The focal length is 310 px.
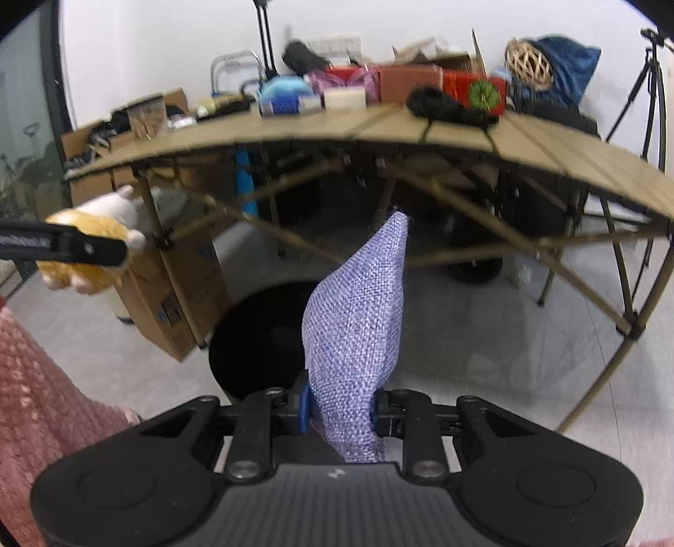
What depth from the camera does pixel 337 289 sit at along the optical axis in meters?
0.120

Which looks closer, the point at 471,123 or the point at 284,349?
the point at 471,123

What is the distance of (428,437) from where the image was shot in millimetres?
69

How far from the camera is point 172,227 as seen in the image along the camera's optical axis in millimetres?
544

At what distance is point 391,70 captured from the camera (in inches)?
15.54

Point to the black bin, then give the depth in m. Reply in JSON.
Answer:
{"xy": [257, 337], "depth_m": 0.451}

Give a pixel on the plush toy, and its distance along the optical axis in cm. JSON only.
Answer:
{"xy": [97, 227], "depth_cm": 16.6}

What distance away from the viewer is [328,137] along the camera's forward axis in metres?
0.228

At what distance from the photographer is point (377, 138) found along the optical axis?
21.6 cm

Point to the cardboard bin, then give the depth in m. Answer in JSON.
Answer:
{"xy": [173, 304], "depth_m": 0.627}

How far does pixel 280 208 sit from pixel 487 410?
110.6 centimetres

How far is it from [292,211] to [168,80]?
1.187 meters

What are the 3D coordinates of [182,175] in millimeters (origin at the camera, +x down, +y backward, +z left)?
(-434, -902, 527)

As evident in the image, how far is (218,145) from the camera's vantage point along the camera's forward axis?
264mm

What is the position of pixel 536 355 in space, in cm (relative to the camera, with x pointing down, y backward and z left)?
(12.6, -64.4, -47.7)

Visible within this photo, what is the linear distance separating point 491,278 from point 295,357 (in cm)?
58.9

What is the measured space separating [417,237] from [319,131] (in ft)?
2.841

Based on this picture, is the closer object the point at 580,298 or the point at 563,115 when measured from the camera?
the point at 563,115

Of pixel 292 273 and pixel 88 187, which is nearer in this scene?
pixel 292 273

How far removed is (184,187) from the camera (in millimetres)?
408

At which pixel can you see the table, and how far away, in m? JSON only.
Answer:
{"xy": [548, 143], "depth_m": 0.264}
